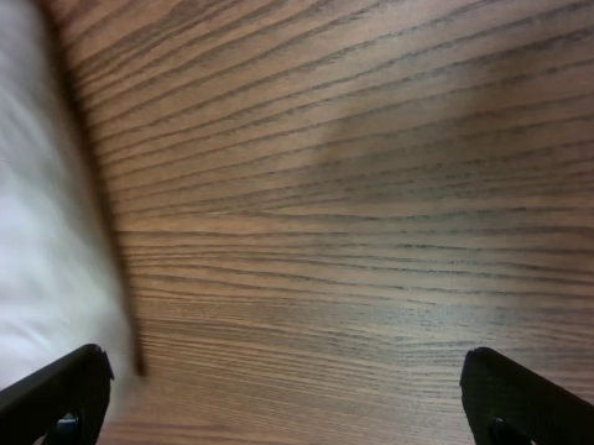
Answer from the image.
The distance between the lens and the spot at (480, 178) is 16.2 centimeters.
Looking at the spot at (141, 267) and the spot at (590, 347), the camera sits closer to the spot at (590, 347).
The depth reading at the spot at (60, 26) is 20.3 centimeters.
